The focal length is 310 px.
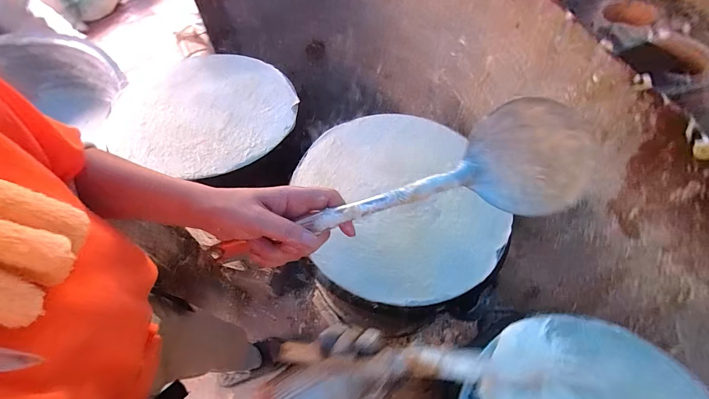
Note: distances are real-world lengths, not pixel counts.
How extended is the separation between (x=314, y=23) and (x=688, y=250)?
3.546ft

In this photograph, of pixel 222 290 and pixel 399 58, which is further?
pixel 222 290

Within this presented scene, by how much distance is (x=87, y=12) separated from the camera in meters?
2.014

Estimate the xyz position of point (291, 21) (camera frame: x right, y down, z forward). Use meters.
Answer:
(-0.199, -0.561, 0.964)

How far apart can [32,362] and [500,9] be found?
945mm

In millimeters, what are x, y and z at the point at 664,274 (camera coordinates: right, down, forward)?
(559, 135, 550)

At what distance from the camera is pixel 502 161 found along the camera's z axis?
0.274 m

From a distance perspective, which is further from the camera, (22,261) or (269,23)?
(269,23)

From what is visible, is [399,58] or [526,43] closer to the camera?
[526,43]

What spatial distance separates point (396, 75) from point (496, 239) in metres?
0.817

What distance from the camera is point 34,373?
7.23 inches

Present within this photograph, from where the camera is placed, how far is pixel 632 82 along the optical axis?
0.478 metres

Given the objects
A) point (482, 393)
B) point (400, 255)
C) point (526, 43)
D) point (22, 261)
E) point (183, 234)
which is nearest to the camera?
point (22, 261)

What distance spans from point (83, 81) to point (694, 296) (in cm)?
150.9

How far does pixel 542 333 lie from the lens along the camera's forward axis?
412 mm

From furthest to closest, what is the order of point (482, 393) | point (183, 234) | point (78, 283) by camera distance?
point (183, 234)
point (482, 393)
point (78, 283)

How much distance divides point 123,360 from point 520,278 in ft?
3.287

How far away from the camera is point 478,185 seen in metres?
0.274

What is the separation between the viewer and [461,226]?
19.62 inches

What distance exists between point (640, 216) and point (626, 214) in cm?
2.4

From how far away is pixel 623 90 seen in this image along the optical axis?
49.3 centimetres

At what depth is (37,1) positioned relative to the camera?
1748mm

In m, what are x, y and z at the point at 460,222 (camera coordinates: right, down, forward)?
(0.174, 0.037, 0.502)
